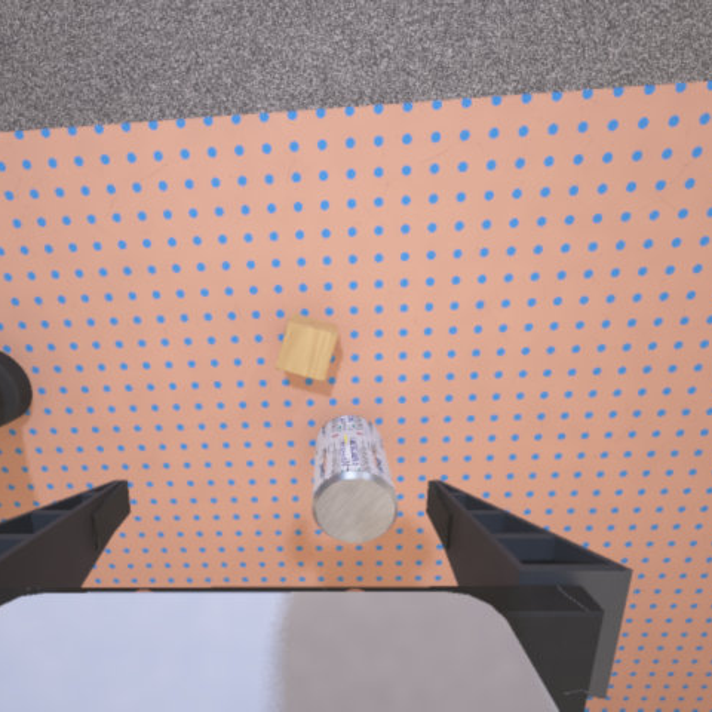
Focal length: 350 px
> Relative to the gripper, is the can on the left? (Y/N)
N
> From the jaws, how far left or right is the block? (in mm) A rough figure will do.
Right: 6 millimetres
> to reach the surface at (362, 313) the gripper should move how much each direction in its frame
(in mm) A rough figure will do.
Right: 61 millimetres, up: 35 millimetres and forward: 263 millimetres
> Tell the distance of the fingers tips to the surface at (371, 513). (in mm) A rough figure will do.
218 millimetres
